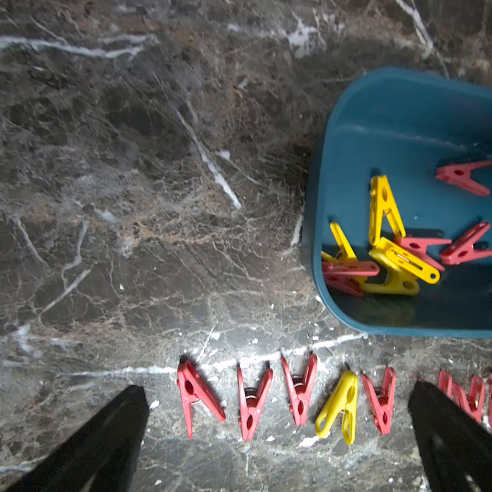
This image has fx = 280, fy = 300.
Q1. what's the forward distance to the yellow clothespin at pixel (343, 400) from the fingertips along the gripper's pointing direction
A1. around 0.093 m

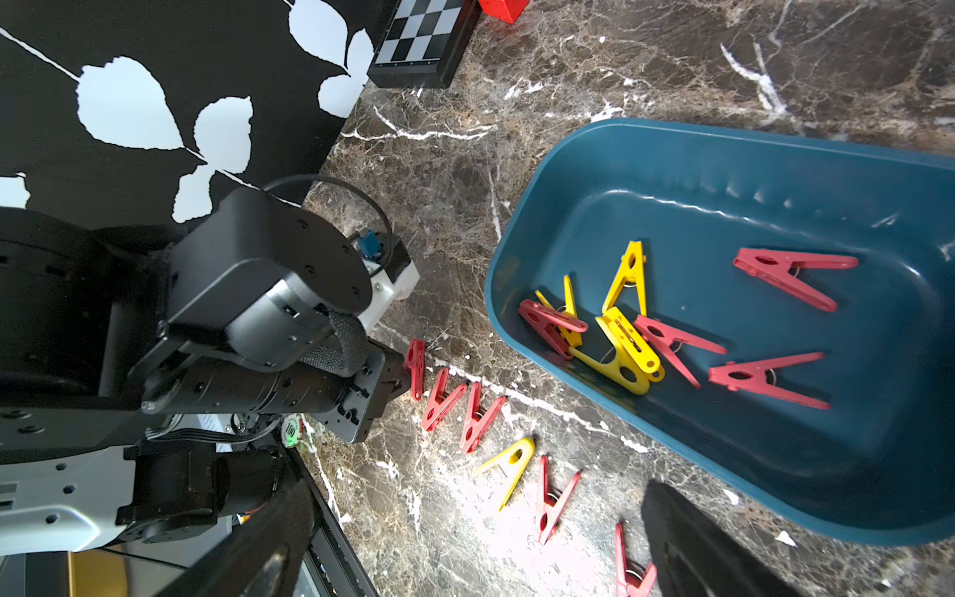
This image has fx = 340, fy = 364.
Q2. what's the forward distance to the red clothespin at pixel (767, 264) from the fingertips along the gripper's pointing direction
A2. around 0.146 m

